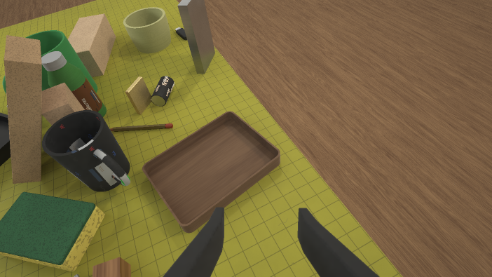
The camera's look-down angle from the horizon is 50 deg.
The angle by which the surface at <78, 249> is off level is 89 deg.
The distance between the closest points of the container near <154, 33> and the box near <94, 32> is 53 mm.
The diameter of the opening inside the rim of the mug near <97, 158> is 64 mm.
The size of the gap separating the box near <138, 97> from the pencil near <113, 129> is 29 mm.
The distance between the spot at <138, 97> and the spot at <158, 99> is 32 mm.
